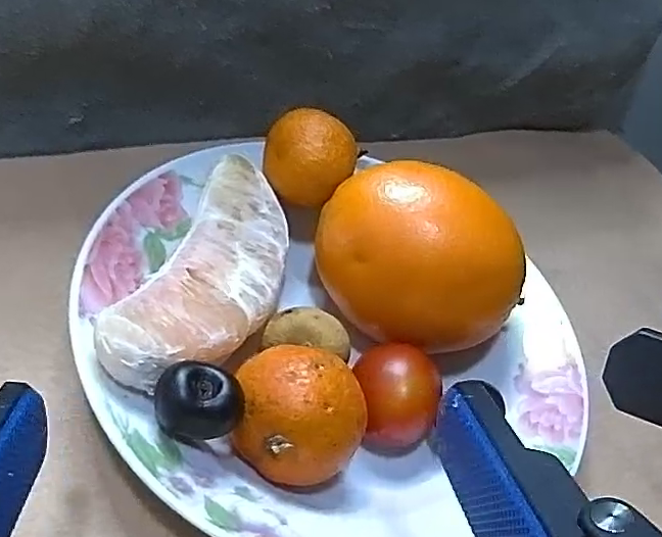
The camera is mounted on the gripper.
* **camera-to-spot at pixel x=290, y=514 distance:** 16.0 centimeters
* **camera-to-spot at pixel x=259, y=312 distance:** 19.6 centimeters
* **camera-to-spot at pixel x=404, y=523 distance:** 17.0 centimeters
